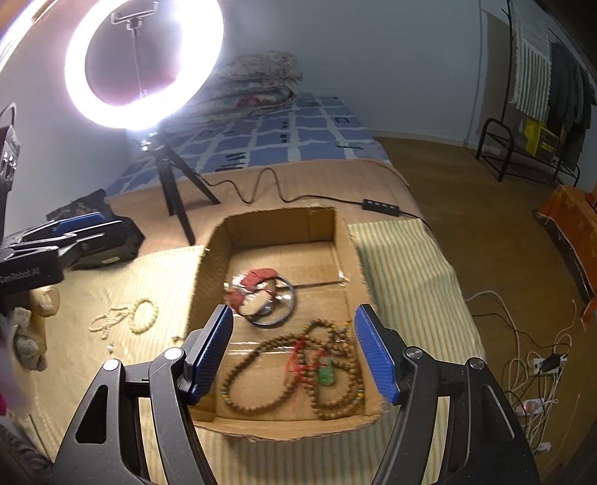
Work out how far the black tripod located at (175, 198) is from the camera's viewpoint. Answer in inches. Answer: ~13.7in
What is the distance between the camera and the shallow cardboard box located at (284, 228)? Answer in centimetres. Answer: ~32.4cm
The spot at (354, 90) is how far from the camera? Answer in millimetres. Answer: ~1234mm
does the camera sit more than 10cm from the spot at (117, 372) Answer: no
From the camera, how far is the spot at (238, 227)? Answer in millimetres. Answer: ~318mm
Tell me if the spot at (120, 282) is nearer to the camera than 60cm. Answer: yes
